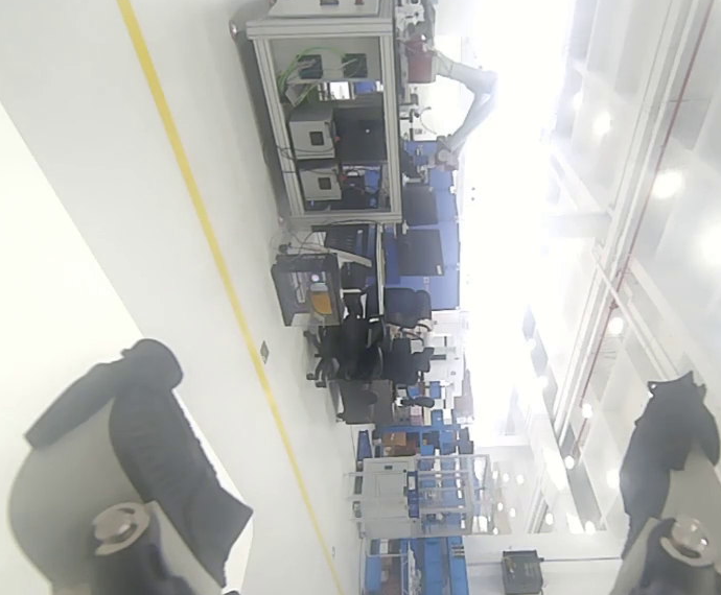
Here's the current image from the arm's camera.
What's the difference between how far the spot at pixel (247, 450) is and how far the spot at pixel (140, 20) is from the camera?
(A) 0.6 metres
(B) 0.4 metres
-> (A) 0.6 metres
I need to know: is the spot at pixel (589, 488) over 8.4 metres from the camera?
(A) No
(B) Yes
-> (A) No
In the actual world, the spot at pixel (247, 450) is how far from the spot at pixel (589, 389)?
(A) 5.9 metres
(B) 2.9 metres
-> (A) 5.9 metres
